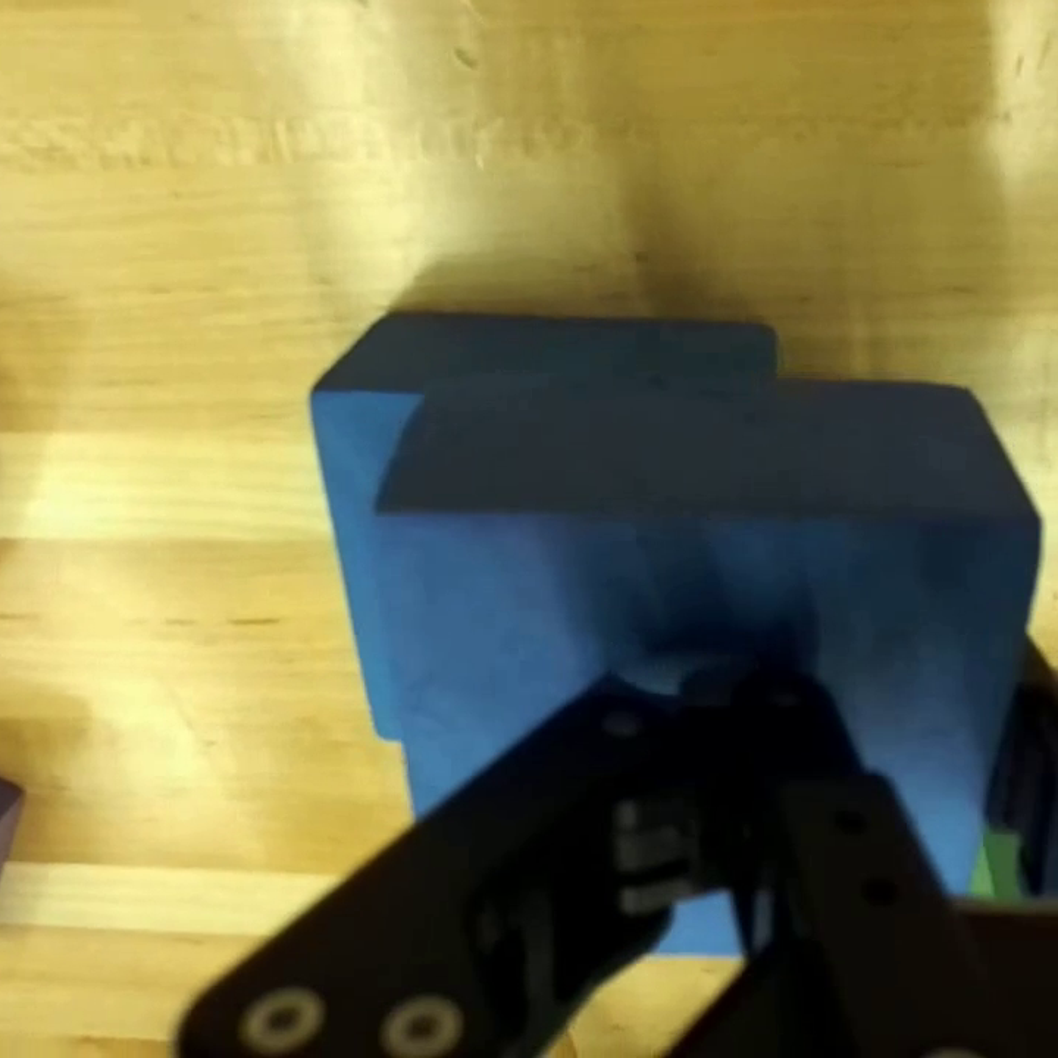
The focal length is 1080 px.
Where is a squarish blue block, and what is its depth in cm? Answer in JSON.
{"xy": [628, 519], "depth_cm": 12.5}
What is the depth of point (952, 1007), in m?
0.072
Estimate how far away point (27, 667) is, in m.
0.256
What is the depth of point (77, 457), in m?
0.222
